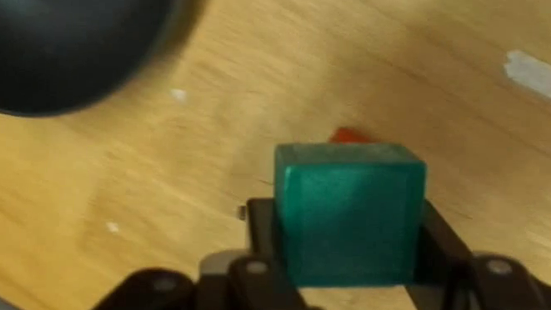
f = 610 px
Input: Length of the straight line joining the pale tape scrap at (550, 81) and the green block at (352, 222) in inches?
Output: roughly 7.4 inches
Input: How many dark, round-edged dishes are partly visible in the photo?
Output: One
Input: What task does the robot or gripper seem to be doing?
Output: Picking up or moving a block
Input: I'd like the distance from the camera to the pale tape scrap at (550, 81). Give it in inches.
Output: roughly 11.6 inches
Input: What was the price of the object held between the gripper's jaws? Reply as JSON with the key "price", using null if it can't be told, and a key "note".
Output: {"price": null, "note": "The photo can't show what it cost."}
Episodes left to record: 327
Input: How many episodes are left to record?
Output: 327 episodes
